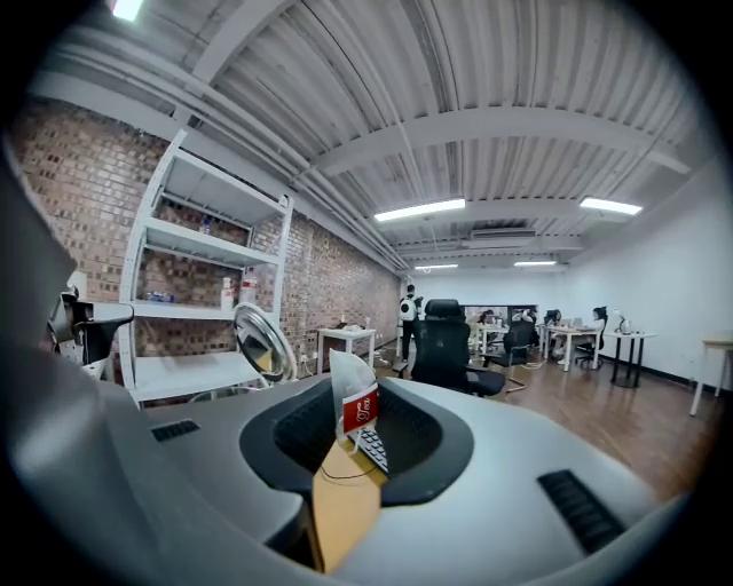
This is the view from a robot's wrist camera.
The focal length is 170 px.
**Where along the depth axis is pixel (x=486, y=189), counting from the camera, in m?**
Roughly 2.019 metres.

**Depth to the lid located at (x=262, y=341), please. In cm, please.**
Approximately 19.4 centimetres.

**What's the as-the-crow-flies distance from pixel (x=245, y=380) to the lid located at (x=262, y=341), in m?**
Close to 1.053 metres.

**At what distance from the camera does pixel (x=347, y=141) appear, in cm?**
The depth is 154.3 centimetres.

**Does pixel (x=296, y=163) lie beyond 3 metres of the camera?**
no

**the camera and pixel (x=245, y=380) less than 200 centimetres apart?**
yes

